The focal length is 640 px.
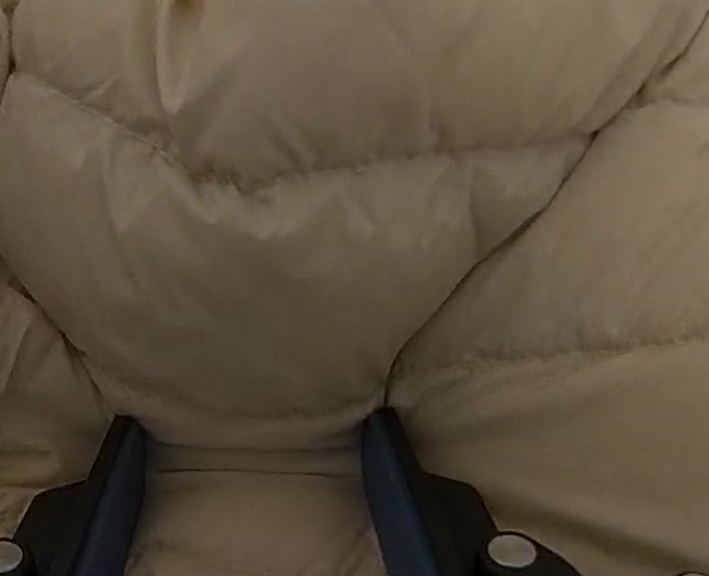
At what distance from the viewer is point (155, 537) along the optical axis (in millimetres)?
113

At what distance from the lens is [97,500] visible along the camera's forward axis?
0.088 metres

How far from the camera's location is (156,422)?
0.115 metres

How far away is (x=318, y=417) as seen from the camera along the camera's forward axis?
12.0 centimetres

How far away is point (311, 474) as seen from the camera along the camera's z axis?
0.124 m

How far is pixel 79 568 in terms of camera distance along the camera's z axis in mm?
74

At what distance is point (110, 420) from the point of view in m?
0.114

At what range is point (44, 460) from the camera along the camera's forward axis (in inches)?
4.20

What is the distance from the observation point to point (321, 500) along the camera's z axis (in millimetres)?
120
